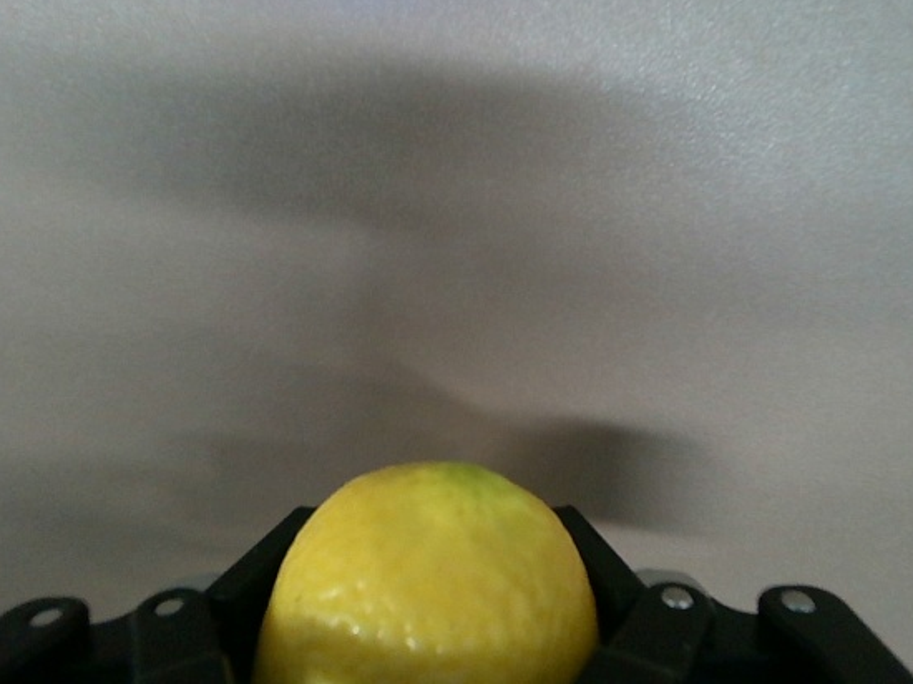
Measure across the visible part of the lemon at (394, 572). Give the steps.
Actual span ≈ 5.4 cm
Edges: (279, 572), (585, 572)
Apparent span = 585 − 279 = 306 px
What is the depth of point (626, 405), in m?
0.159
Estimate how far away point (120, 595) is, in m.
0.186
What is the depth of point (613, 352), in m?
0.156
